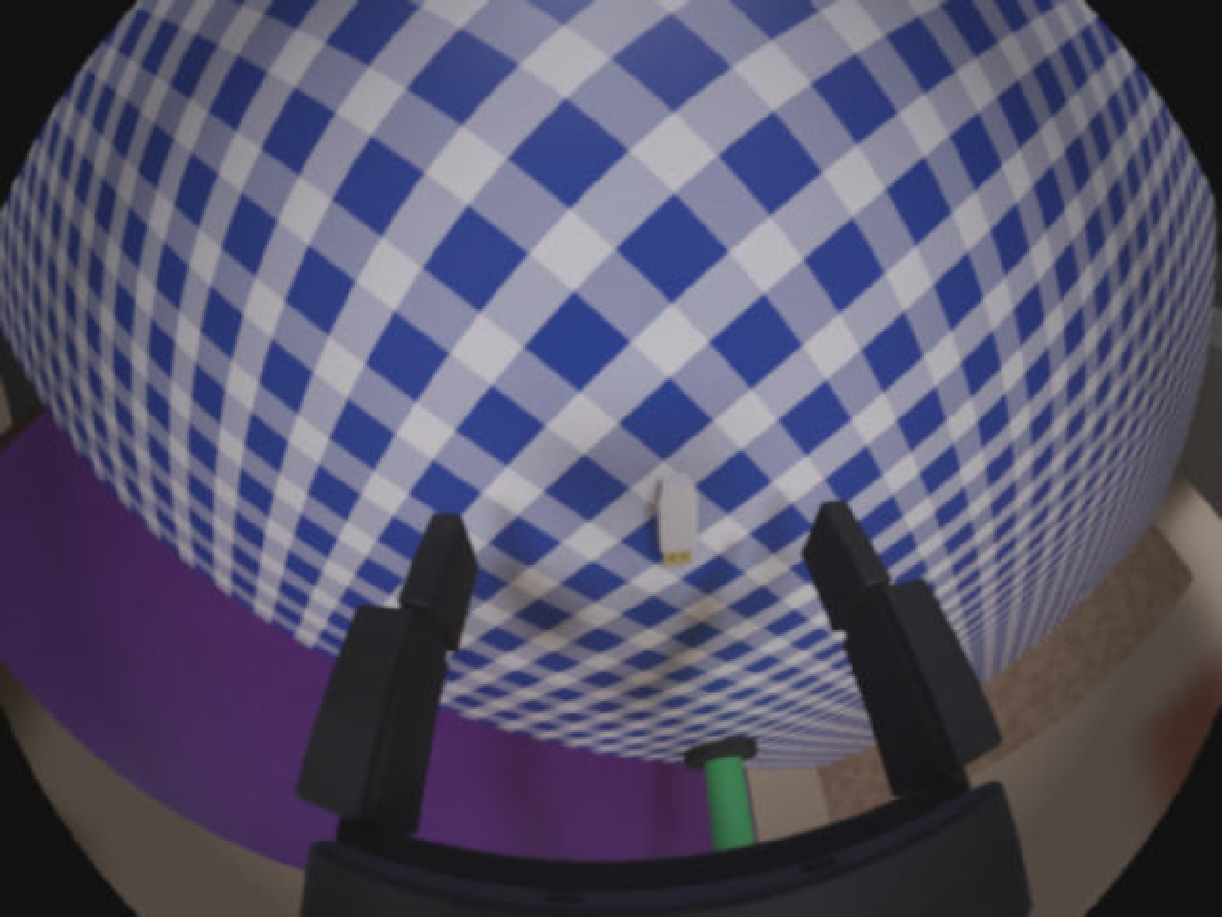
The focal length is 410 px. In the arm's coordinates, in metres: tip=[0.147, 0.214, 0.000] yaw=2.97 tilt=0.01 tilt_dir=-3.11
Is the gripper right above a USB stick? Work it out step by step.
USB stick: at (676, 518)
Going straight down, the gripper lands at: (635, 456)
Offset right in the picture ≈ 0.016 m
Offset up in the picture ≈ -0.021 m
Picture right, in the arm's axes = (cos(yaw), sin(yaw)) = (cos(2.97), sin(2.97)) = (-0.985, 0.171)
Picture up, in the arm's axes = (-sin(yaw), cos(yaw)) = (-0.171, -0.985)
Move = offset right × picture right + offset up × picture up = 0.016 × (-0.985, 0.171) + (-0.021) × (-0.171, -0.985) = (-0.012, 0.023) m
Goal = tip + move = (0.147, 0.214) + (-0.012, 0.023) = (0.135, 0.237) m
Distance to move = √((-0.012)² + 0.023²) = 0.026 m
Lined up (within 0.02 m)? 0.026 ≥ 0.02, so no
